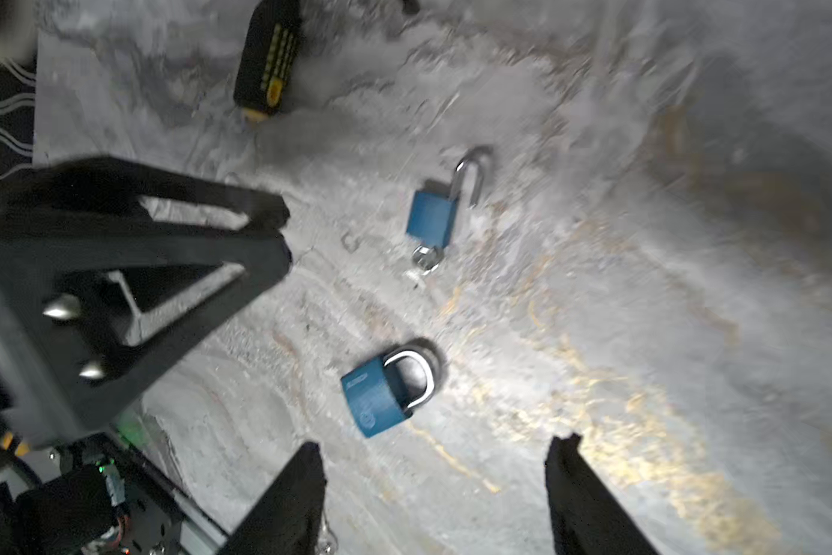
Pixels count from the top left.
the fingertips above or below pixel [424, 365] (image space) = below
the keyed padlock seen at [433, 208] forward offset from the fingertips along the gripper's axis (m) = 0.135
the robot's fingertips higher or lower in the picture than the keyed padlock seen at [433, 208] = lower
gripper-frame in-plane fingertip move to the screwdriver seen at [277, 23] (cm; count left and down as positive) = [+9.3, -8.5]
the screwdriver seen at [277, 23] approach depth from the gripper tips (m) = 0.215
